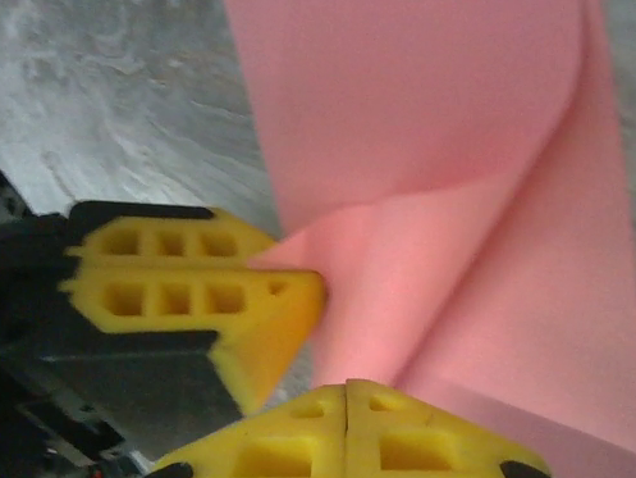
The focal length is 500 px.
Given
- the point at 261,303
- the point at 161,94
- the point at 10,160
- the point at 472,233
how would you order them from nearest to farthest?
1. the point at 472,233
2. the point at 261,303
3. the point at 161,94
4. the point at 10,160

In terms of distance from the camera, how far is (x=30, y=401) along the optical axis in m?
0.126

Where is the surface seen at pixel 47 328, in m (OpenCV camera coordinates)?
(-0.060, 0.020, 0.114)

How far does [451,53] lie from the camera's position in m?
0.097

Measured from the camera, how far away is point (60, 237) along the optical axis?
132mm

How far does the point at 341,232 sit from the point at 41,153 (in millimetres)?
328

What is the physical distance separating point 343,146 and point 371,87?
0.71 inches

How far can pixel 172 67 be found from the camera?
0.188 m

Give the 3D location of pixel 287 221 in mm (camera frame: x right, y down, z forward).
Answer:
(-9, -6, 156)

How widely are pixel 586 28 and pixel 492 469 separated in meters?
0.068

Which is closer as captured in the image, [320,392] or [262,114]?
[320,392]

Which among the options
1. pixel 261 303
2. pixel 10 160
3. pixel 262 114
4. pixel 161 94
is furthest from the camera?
pixel 10 160

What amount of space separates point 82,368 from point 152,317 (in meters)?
0.018

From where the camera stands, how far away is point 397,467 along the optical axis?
0.074 metres

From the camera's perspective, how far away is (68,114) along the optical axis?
30.4 cm

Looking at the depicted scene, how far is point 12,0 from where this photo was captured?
341 millimetres

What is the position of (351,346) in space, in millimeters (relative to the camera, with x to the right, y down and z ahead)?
(9, 30, 141)

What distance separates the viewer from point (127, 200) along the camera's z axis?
0.260 meters

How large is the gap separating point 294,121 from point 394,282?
54 mm

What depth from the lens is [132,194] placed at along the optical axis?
0.830 ft

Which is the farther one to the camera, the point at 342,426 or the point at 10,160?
the point at 10,160

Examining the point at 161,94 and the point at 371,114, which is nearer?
the point at 371,114

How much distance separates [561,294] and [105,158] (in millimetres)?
245
